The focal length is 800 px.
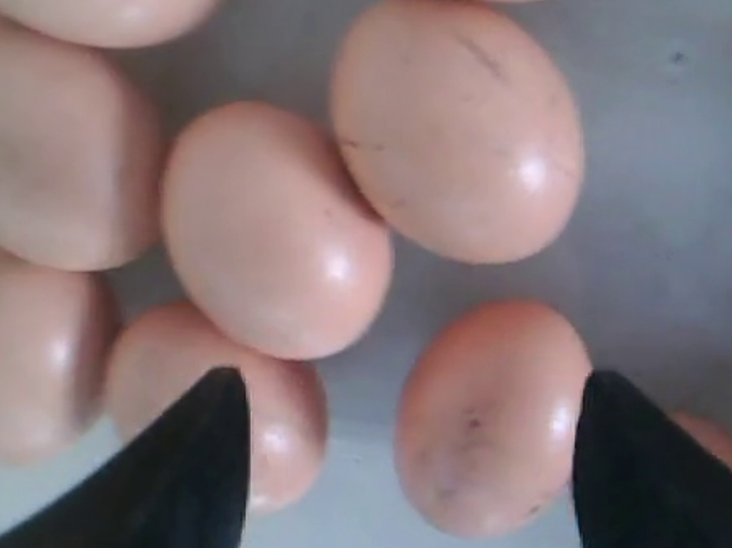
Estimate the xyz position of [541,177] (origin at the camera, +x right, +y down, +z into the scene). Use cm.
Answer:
(3.1, -1.7, 14.2)

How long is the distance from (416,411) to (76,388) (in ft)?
0.249

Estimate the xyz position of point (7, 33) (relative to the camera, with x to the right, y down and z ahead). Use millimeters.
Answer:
(-70, -47, 160)

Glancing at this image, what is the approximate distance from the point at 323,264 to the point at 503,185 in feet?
0.129

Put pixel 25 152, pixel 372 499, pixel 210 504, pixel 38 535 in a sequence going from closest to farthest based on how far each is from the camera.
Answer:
pixel 38 535, pixel 210 504, pixel 25 152, pixel 372 499

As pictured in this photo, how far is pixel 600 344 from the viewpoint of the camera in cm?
20.1

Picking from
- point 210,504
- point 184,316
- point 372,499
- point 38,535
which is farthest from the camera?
point 372,499

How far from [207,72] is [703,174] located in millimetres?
116

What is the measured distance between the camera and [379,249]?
0.540 ft

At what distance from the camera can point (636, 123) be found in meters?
0.175

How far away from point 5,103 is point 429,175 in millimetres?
83

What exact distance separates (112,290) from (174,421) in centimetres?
10.8

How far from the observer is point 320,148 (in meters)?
0.164

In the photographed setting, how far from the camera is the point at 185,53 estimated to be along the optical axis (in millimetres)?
187

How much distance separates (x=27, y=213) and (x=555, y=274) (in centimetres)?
11.7

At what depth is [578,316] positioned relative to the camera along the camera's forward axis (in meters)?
0.199

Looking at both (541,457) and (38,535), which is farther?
(541,457)

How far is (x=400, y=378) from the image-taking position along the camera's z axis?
21.5 centimetres

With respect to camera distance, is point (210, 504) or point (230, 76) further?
point (230, 76)

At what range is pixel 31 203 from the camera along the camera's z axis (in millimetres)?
164

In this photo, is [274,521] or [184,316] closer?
[184,316]

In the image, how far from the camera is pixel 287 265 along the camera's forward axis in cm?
15.8

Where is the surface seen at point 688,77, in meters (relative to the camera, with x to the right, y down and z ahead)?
(0.070, -0.042, 0.168)
